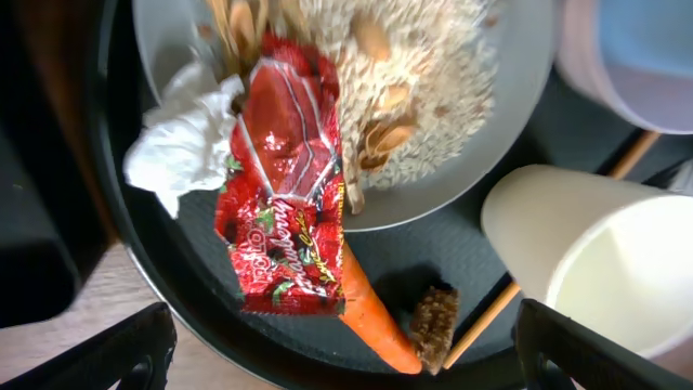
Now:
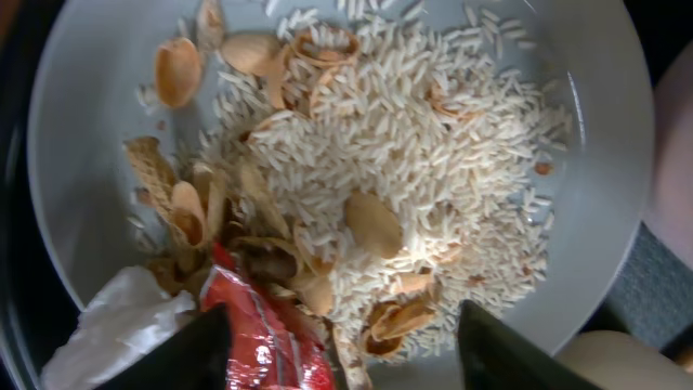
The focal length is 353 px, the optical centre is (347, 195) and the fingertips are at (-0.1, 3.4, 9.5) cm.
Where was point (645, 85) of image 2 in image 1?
out of view
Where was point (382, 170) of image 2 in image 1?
[377, 0]
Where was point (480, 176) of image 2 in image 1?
[445, 17]
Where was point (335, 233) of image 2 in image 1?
[344, 40]
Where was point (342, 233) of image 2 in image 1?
[349, 40]
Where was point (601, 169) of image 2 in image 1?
[529, 17]
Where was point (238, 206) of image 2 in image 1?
[274, 28]
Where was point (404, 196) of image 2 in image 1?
[391, 20]
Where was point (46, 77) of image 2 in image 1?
out of view
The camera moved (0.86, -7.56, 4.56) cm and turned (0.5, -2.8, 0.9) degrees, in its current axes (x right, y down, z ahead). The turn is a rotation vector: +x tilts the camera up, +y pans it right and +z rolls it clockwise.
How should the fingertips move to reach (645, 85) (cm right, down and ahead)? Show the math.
In image 1: out of view, so can't triangulate
Depth: about 9.8 cm
Right of the camera = (x - centre x) * depth / focal length = (645 - 347) * 9.8 / 353 = 8.3 cm
Down from the camera = (y - centre y) * depth / focal length = (85 - 195) * 9.8 / 353 = -3.1 cm
From the fingertips = (right, down, depth) - fingertips = (8.3, -3.1, 9.8) - (-0.1, 3.4, 9.5) = (8.4, -6.5, 0.3) cm
If I closed now, would that point be between the fingertips? no
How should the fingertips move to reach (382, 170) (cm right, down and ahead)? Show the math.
In image 1: (377, 0)
Lens distortion: small
With the camera's turn undone = (377, 0) rotated by (-0.5, 2.8, -0.9) degrees = (391, 2)
Parallax in y = 2 - 170 = -168 px
Pixels from centre = 2 - 195 = -193 px
Depth = (focal length * move down - pixels from centre * move ahead) / parallax = (353 * (-7.56) - (-193) * 4.56) / (-168) = (-2668.68 - (-880.08)) / (-168) = -1788.6 / (-168) = 10.6 cm
Right of the camera = (x - centre x) * depth / focal length = (382 - 347) * 10.6 / 353 = 1.1 cm
Down from the camera = (y - centre y) * depth / focal length = (170 - 195) * 10.6 / 353 = -0.8 cm
From the fingertips = (right, down, depth) - fingertips = (1.1, -0.8, 10.6) - (-0.1, 3.4, 9.5) = (1.2, -4.2, 1.1) cm
If I closed now, would that point be between the fingertips? no
